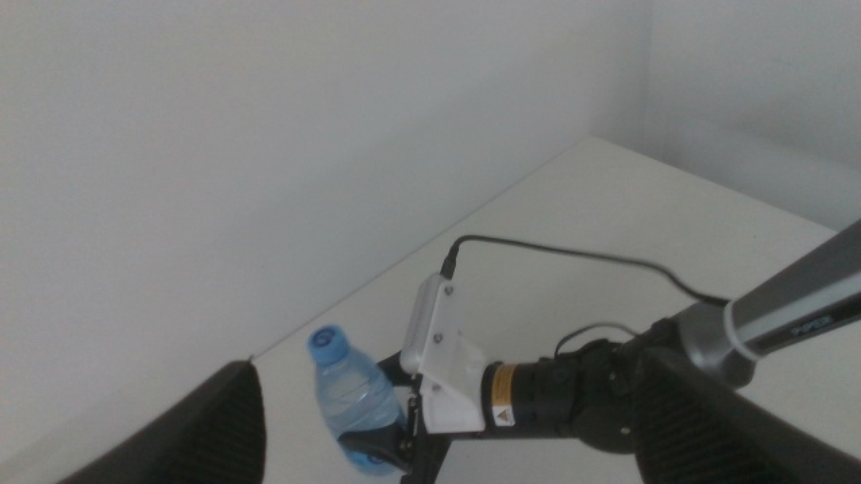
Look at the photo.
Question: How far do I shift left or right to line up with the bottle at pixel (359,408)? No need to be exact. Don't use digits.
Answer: left by six centimetres

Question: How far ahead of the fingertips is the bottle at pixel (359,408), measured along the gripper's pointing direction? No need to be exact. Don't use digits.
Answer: twenty-nine centimetres

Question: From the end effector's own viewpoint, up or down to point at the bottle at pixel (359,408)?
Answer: down

